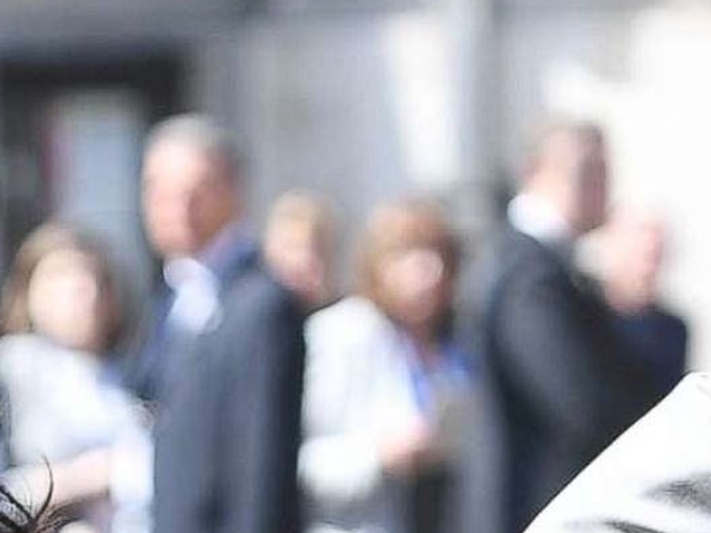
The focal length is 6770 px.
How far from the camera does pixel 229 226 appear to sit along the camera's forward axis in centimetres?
1555

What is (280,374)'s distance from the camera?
14623 millimetres

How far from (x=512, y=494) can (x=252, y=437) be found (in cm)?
124

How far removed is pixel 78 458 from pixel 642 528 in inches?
434

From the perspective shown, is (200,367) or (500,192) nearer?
(200,367)

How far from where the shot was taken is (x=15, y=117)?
23913mm

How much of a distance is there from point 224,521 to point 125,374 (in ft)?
5.28

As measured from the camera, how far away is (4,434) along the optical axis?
593 inches

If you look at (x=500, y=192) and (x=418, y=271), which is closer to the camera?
(x=418, y=271)

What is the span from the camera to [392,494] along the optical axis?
16.1 meters

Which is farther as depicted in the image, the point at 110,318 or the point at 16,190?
the point at 16,190

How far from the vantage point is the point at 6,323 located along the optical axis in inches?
728

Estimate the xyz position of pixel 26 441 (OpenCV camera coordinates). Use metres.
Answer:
(-0.76, 0.41, 15.72)

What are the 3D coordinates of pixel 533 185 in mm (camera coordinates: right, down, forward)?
(431, -196, 16400)

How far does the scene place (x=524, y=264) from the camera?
15.7 meters

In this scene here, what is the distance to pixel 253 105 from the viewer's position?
23.5 m

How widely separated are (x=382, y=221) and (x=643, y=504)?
1194 cm

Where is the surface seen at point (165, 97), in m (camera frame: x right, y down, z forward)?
(-0.67, -0.60, 23.98)

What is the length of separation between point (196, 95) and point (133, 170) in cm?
68

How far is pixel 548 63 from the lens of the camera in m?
22.8

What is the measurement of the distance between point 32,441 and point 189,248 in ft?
2.11
